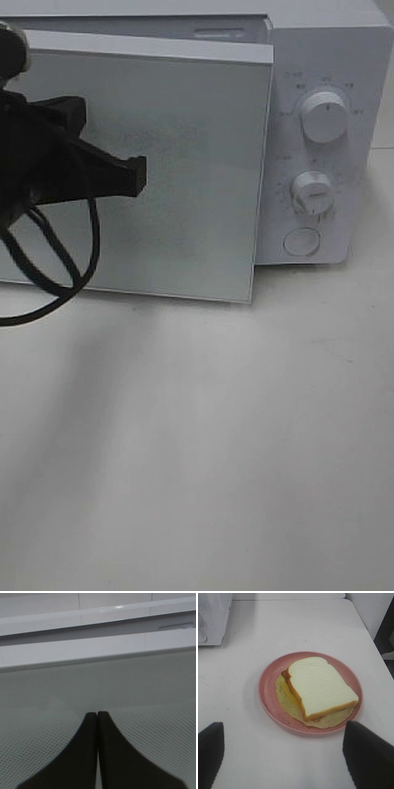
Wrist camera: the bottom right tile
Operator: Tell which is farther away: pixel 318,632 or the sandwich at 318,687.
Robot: pixel 318,632
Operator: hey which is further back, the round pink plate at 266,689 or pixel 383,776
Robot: the round pink plate at 266,689
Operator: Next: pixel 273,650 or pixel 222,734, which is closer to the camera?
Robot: pixel 222,734
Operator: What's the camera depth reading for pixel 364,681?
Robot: 47.1 centimeters
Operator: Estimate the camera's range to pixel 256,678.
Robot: 45.7 centimeters
